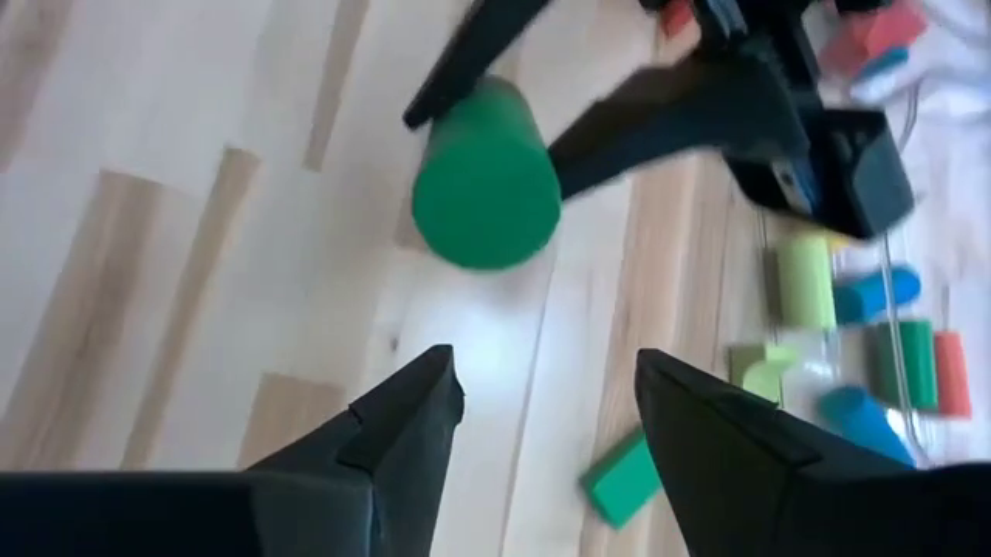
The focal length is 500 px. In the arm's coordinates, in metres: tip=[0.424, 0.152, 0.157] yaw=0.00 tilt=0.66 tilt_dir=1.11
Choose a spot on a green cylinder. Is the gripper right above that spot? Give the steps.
Green cylinder: pixel (486, 187)
Where the gripper would land: (424, 380)
Offset right in the image ~ -0.020 m (measured in the arm's xy plane; from this camera angle, the point appears right of the landing spot)
Offset up in the image ~ 0.033 m
Image right, in the arm's axes = (cos(yaw), sin(yaw)) = (cos(0.00), sin(0.00)) = (1.000, 0.000)
Image up, in the arm's axes = (-sin(yaw), cos(yaw)) = (0.000, 1.000)
Move = offset right * image right + offset up * image up = -0.020 * (1.000, 0.000) + 0.033 * (0.000, 1.000) = (-0.020, 0.033) m
Goal = tip + move = (0.424, 0.152) + (-0.020, 0.033) = (0.404, 0.185) m
Length of the move = sqrt((-0.020)**2 + 0.033**2) = 0.039 m
Lined up (within 0.02 m)? 0.039 >= 0.02, so no
